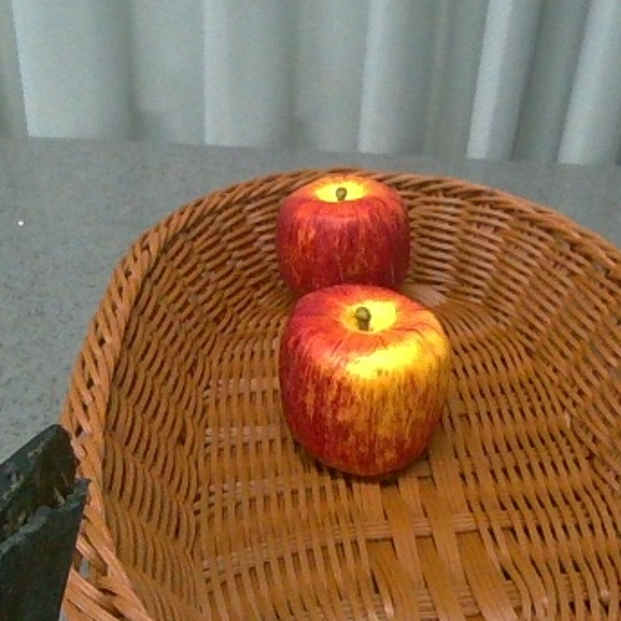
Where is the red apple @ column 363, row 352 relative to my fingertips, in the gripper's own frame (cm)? Right by 1.6 centimeters / down by 8.6 centimeters / forward by 14.0 centimeters
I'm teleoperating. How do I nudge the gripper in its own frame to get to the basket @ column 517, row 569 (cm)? Right by 6.9 centimeters / down by 14.4 centimeters / forward by 9.0 centimeters
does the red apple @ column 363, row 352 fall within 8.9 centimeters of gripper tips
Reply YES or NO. NO
